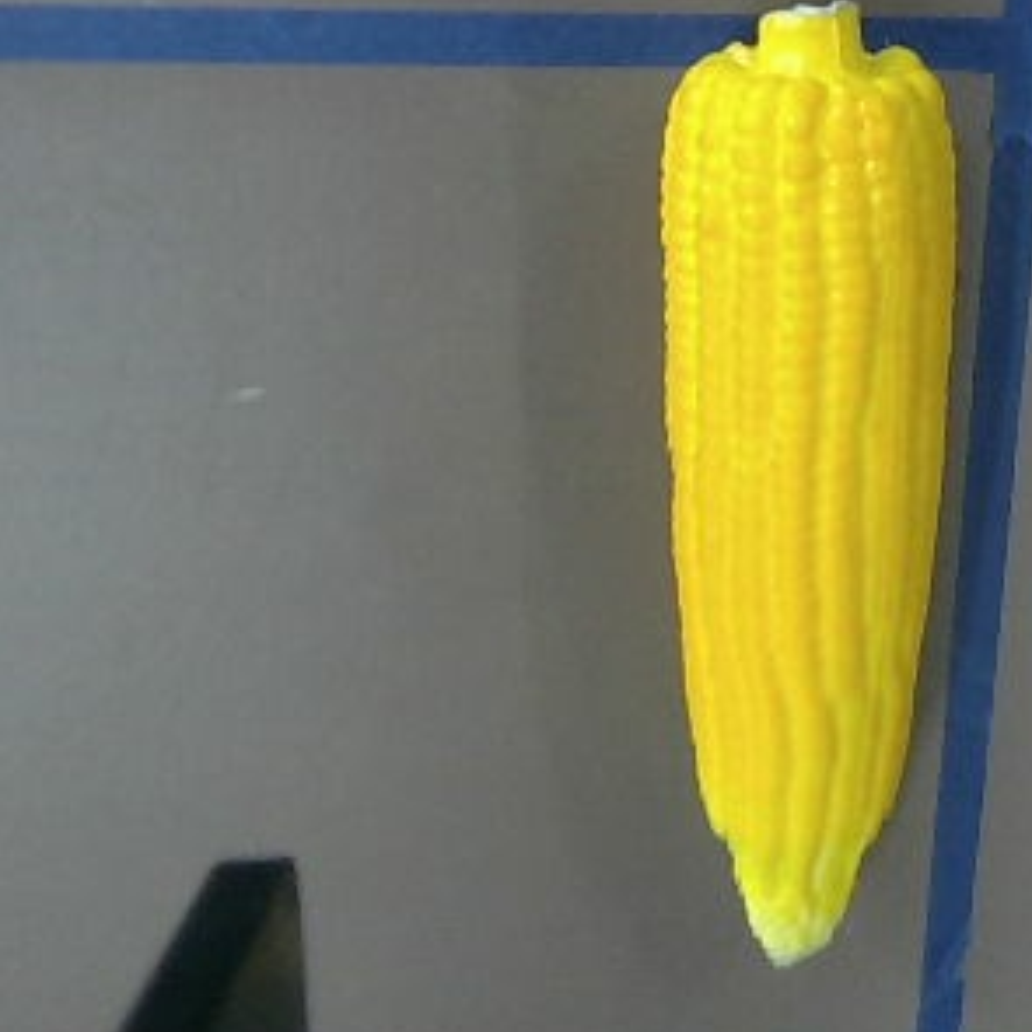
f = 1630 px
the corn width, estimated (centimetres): 4.8
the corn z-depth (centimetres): 27.3
